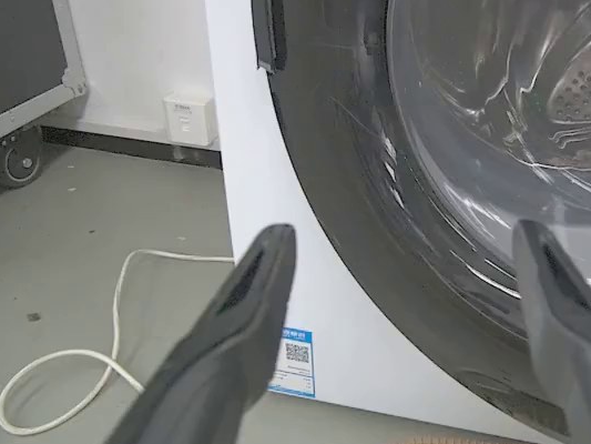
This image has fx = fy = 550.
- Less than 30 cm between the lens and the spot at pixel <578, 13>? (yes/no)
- No.
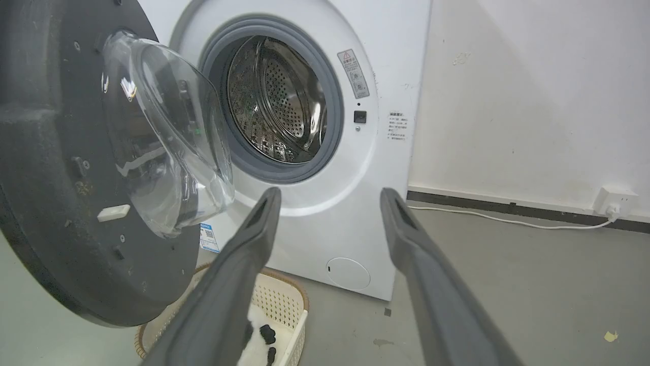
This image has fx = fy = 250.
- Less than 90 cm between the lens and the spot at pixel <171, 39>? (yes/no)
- Yes.
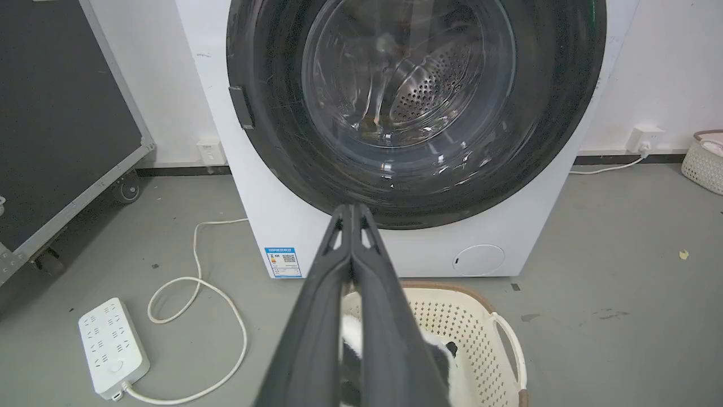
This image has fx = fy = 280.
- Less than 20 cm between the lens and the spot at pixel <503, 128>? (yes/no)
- No.
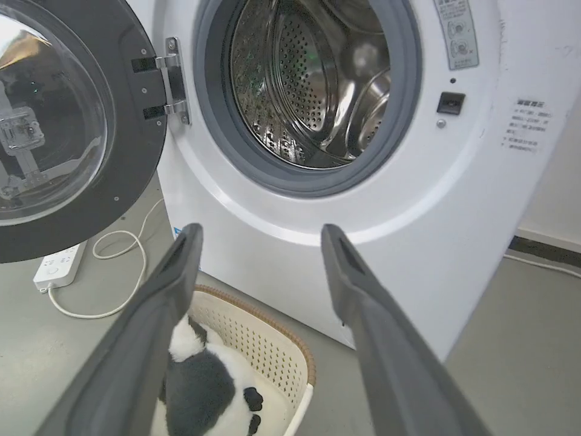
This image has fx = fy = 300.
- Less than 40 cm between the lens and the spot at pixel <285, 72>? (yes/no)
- No.
